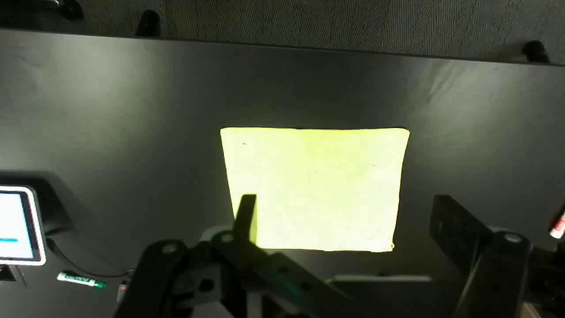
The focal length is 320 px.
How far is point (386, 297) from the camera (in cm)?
9.0
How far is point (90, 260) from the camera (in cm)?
85.1
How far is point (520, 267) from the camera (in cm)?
9.4
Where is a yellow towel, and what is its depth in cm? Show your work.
Location: (320, 173)
Opposite edges: (230, 189), (399, 190)
Span in the image = √((399 − 230)² + (190 − 189)²) = 169 px
True span ≈ 36.0 cm
Distance = focal length × true span / span in the image = 320 × 36.0 / 169 = 68.2 cm
